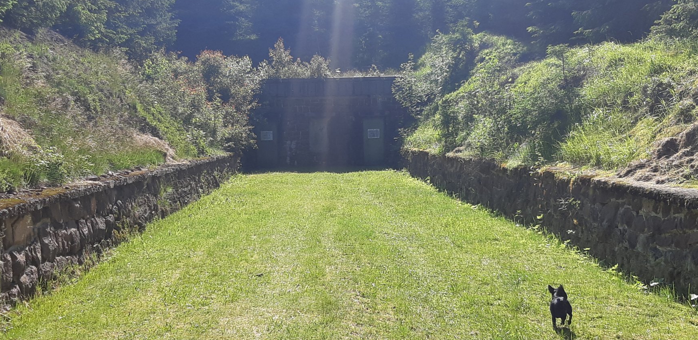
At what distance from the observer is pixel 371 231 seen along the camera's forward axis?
32.7 ft

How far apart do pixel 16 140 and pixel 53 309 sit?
343cm

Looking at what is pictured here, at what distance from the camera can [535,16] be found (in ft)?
86.5

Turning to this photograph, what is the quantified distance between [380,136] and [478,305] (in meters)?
21.9

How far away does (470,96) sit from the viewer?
1813 centimetres

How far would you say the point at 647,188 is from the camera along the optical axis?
22.6ft

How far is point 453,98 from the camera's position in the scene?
819 inches

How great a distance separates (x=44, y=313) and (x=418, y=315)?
3.31 meters

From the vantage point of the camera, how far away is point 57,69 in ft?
46.7

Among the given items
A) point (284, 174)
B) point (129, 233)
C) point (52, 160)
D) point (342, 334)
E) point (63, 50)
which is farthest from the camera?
point (284, 174)

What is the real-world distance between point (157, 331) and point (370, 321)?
1.79 m

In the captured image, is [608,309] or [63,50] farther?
[63,50]

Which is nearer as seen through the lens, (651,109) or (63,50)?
(651,109)

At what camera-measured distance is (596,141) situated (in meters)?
9.84

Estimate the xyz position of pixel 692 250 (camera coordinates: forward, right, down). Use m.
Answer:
(6.11, 3.11, 0.73)

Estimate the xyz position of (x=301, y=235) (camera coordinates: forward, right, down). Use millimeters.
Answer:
(9650, -697, 965)

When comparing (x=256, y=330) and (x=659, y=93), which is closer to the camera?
(x=256, y=330)

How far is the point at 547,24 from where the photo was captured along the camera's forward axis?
2533cm

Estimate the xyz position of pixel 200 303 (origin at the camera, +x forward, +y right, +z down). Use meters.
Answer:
(6.19, -1.41, 1.27)

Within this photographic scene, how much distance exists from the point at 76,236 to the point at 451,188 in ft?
32.1

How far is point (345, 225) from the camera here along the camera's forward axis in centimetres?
1046

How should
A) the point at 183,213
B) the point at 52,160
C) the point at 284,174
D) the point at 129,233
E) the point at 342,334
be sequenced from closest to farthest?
the point at 342,334
the point at 52,160
the point at 129,233
the point at 183,213
the point at 284,174

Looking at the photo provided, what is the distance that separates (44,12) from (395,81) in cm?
1446
